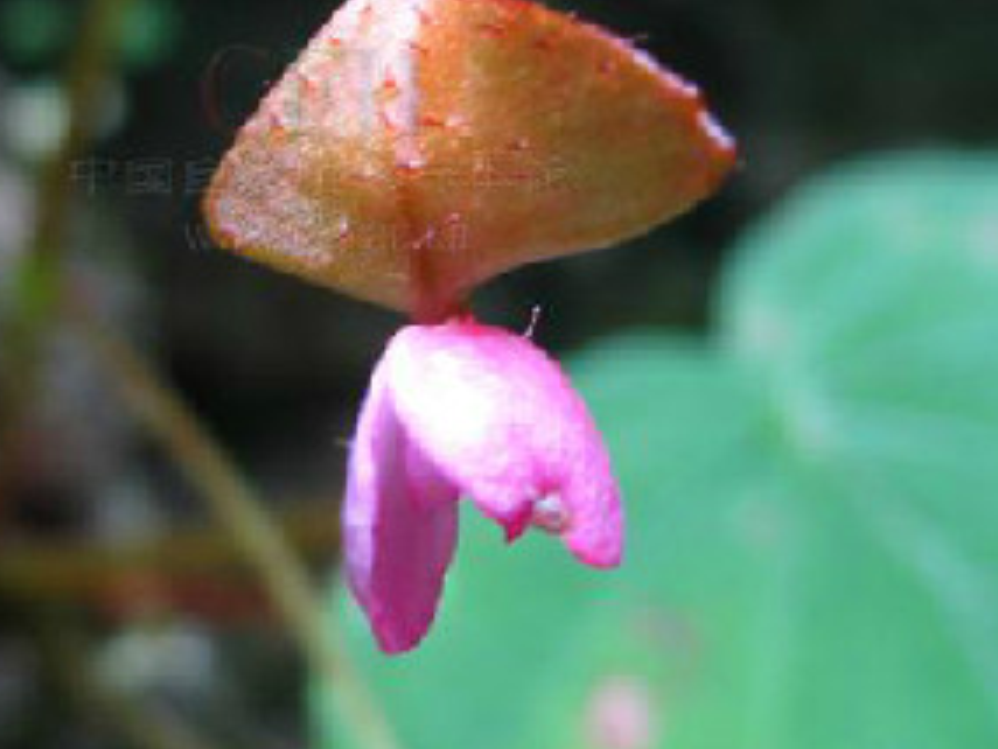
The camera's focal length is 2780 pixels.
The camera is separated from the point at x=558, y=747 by 14 cm.
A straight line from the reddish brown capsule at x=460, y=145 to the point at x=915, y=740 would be 6 cm long.
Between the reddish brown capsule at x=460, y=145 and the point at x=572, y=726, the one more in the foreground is the reddish brown capsule at x=460, y=145.
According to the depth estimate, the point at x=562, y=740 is 14 cm from the camera.
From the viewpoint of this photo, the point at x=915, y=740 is 14 cm away.
